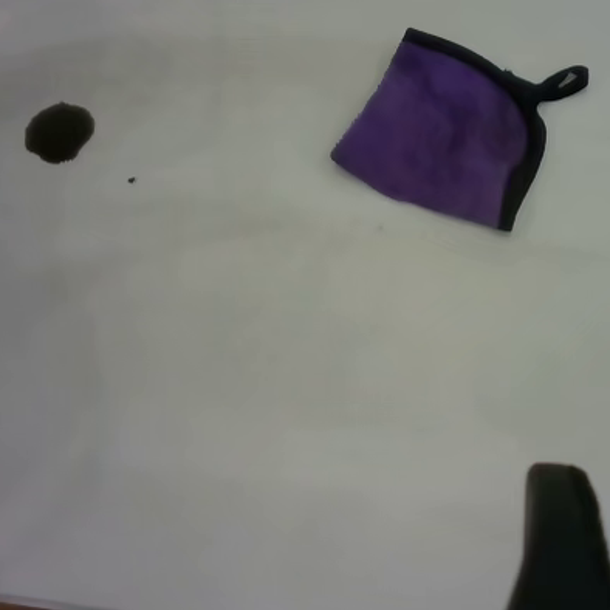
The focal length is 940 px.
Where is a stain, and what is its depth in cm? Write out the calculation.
Location: (59, 132)
Edges: (39, 155), (79, 106)
Span in the image = √((79 - 39)² + (155 - 106)²) = 63 px
True span ≈ 4.1 cm
Distance = focal length × true span / span in the image = 940 × 4.1 / 63 = 61.2 cm
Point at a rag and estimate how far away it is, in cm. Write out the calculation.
Location: (434, 147)
Edges: (382, 77), (541, 161)
Span in the image = √((541 - 382)² + (161 - 77)²) = 180 px
True span ≈ 11.4 cm
Distance = focal length × true span / span in the image = 940 × 11.4 / 180 = 59.5 cm
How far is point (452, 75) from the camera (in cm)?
60.4
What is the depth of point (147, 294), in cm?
53.2
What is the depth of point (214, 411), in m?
0.499
